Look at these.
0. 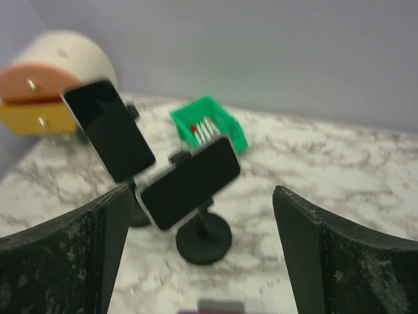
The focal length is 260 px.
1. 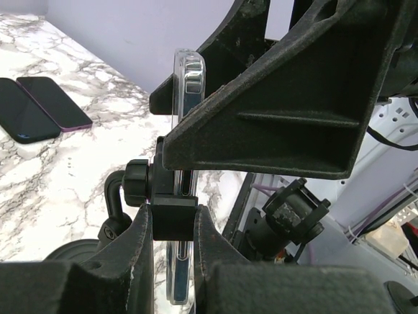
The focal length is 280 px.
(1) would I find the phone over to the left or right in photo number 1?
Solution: left
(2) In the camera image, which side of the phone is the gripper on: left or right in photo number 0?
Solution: right
